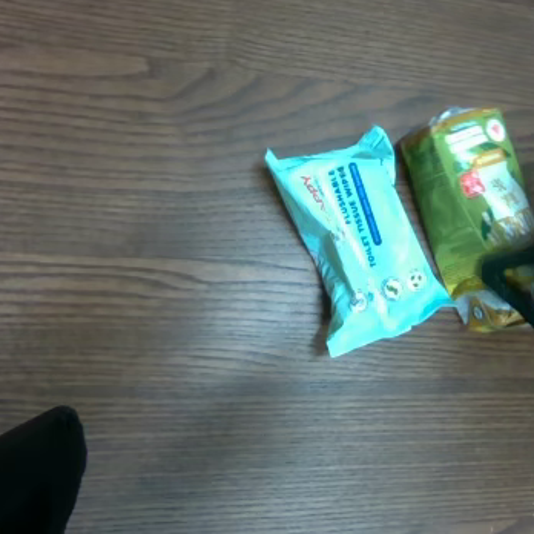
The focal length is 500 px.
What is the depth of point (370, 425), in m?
0.31
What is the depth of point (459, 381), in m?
0.32
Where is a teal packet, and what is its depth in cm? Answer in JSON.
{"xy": [387, 293], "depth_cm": 28.6}
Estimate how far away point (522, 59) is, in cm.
36.8
